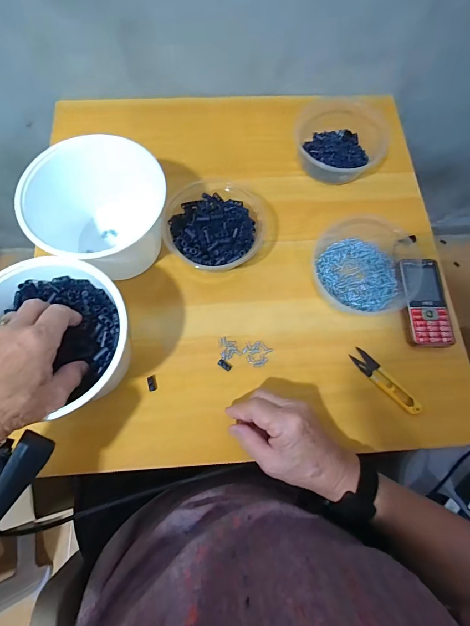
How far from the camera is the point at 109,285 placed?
35.7 centimetres

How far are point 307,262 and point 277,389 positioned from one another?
18.4 cm

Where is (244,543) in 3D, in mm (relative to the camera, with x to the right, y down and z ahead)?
(9, 220, 320)

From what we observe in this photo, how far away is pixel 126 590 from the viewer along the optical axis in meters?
0.342

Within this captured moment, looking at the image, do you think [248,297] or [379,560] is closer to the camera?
[379,560]

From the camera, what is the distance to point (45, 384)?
297mm

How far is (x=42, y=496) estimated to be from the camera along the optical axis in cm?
65.0

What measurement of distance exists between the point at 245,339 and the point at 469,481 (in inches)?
19.23

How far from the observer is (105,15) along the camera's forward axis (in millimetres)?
484

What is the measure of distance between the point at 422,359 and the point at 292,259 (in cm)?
22.3

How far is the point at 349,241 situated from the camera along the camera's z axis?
0.496m

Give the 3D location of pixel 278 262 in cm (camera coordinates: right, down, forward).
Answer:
(6.4, -7.4, 49.3)

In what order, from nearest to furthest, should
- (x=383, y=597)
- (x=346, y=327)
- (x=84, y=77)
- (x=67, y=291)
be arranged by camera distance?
(x=383, y=597), (x=67, y=291), (x=346, y=327), (x=84, y=77)

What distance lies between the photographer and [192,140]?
0.601m

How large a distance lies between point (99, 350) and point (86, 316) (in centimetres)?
4.6

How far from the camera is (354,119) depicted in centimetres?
55.2

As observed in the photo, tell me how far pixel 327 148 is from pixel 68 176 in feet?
1.315

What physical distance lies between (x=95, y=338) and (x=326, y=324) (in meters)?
0.296

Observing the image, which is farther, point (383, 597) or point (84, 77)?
point (84, 77)

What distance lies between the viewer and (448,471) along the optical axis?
586mm

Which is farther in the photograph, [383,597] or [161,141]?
[161,141]

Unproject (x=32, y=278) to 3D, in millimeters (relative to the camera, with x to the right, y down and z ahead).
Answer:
(-227, -38, 378)

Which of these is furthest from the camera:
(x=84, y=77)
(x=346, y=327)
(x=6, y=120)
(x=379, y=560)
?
(x=6, y=120)
